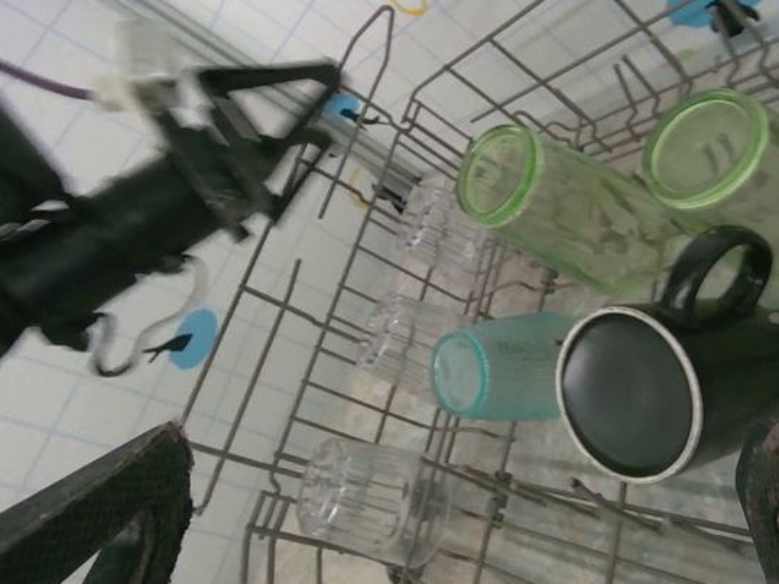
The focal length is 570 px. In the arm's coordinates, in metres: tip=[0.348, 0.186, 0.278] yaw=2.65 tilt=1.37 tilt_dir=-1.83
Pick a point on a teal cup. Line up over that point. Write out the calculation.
Teal cup: pixel (510, 363)
Spot straight below the gripper: below the image
Error right in the image: about -0.131 m
Error up in the image: about 0.159 m
Image right, in the arm's axes = (cos(yaw), sin(yaw)) = (cos(2.65), sin(2.65)) = (-0.882, 0.472)
Image up, in the arm's axes = (-sin(yaw), cos(yaw)) = (-0.472, -0.882)
Move = error right * image right + error up * image up = -0.131 * (-0.882, 0.472) + 0.159 * (-0.472, -0.882) = (0.040, -0.202) m
New position = tip + move = (0.348, 0.186) + (0.040, -0.202) = (0.388, -0.016) m
Distance to move = sqrt(0.040^2 + (-0.202)^2) = 0.206 m
Lined up to begin with (within 0.02 m)? 0.206 >= 0.02, so no
